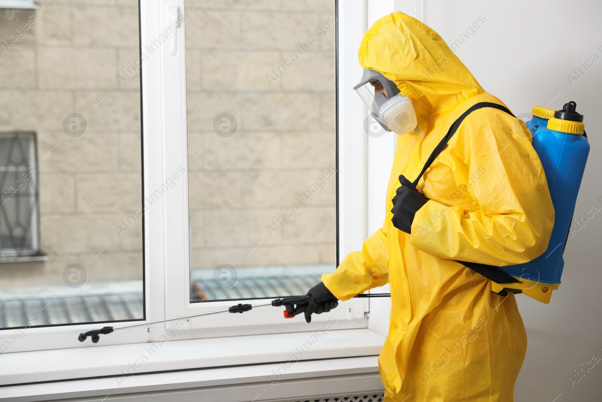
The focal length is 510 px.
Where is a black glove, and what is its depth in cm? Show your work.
Position in the image: (406, 205)
Endpoints: (403, 231), (409, 180)
Apparent size = √((409 − 403)² + (231 − 180)²) = 51 px
Actual size ≈ 11.6 cm
Depth = focal length × actual size ÷ apparent size = 510 × 11.6 ÷ 51 = 116.0 cm
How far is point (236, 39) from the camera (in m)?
1.681
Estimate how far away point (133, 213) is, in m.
1.656
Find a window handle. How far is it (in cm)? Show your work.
Position in the image: (174, 26)
Endpoints: (174, 5), (174, 55)
Apparent size = 55 − 5 = 50 px
Actual size ≈ 15.9 cm
Depth = focal length × actual size ÷ apparent size = 510 × 15.9 ÷ 50 = 162.2 cm
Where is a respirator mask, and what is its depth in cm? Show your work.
Position in the image: (386, 103)
Endpoints: (362, 75), (411, 130)
Apparent size = √((411 − 362)² + (130 − 75)²) = 74 px
Actual size ≈ 17.8 cm
Depth = focal length × actual size ÷ apparent size = 510 × 17.8 ÷ 74 = 122.7 cm
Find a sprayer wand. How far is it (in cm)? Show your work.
Position in the image: (287, 302)
Endpoints: (78, 336), (388, 293)
Apparent size = √((388 − 78)² + (336 − 293)²) = 313 px
Actual size ≈ 88.8 cm
Depth = focal length × actual size ÷ apparent size = 510 × 88.8 ÷ 313 = 144.7 cm
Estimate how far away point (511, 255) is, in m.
1.069
